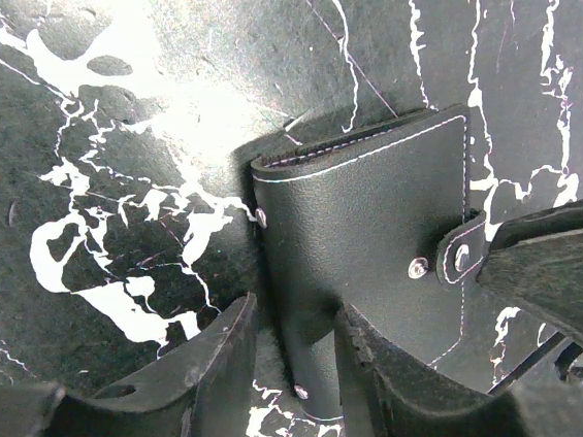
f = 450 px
Q: How far is the leather at column 360, row 196 from where the picture was taken? Use a full sentence.
A: By my estimate, the leather at column 360, row 196 is 13.4 centimeters from the camera.
Q: Where does the leather at column 360, row 196 sit laterally compared with the fingertips? Use a full sentence.
A: Taken left-right from the claw, the leather at column 360, row 196 is located 2.1 centimeters right.
